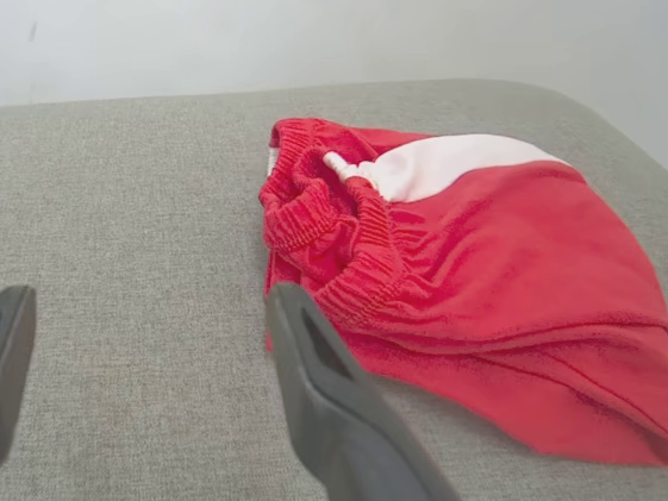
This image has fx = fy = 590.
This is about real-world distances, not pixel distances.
The vector from point column 314, row 365 to point column 411, row 398 has a length of 0.15 meters.
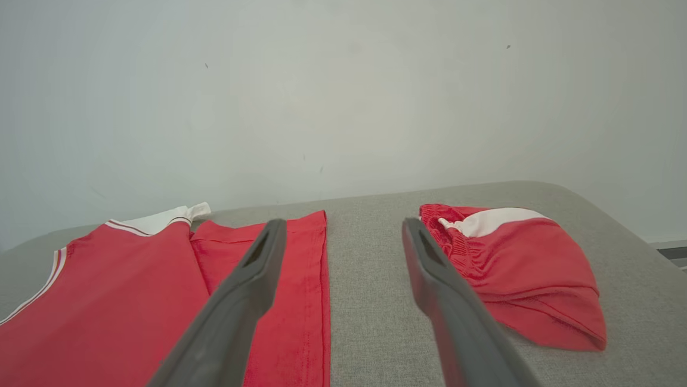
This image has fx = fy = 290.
The vector from point column 610, row 304 to point column 556, row 33 has a length of 0.47 meters.
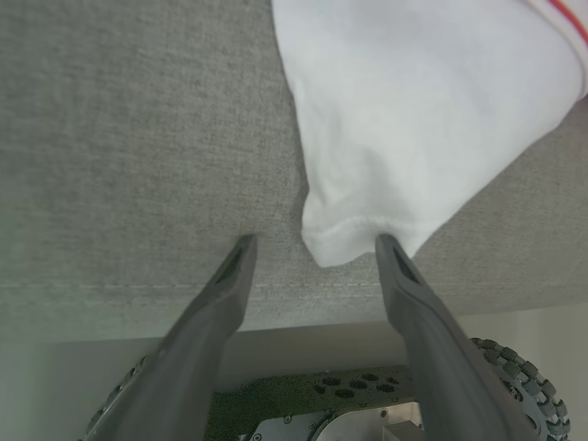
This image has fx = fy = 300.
The vector from point column 297, row 201 to point column 75, row 202 has a length of 0.06 meters.
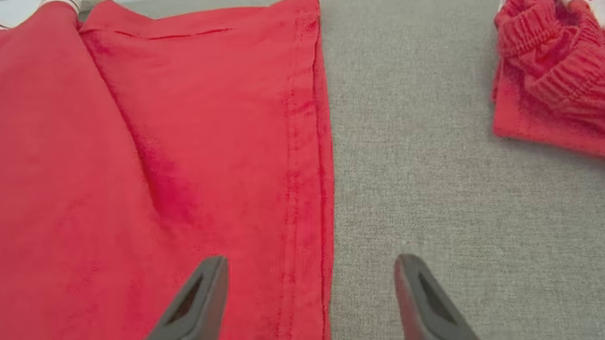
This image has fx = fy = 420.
The vector from point column 252, row 93 to point column 515, row 195 has a length of 0.16 meters.
